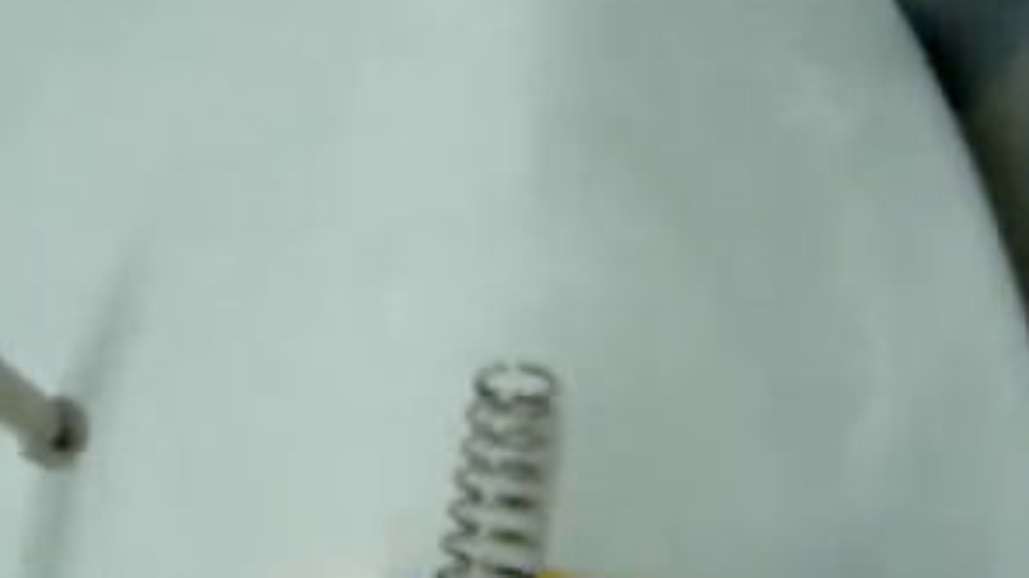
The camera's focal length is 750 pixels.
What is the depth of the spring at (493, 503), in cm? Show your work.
Real span ≈ 1.6 cm
Opposite edges: (455, 496), (545, 513)
Apparent span = √((545 - 455)² + (513 - 496)²) = 92 px
Distance = focal length · real span / apparent span = 750 · 1.6 / 92 = 13.0 cm
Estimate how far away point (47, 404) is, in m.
0.14
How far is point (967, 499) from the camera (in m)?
0.12
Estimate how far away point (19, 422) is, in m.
0.13
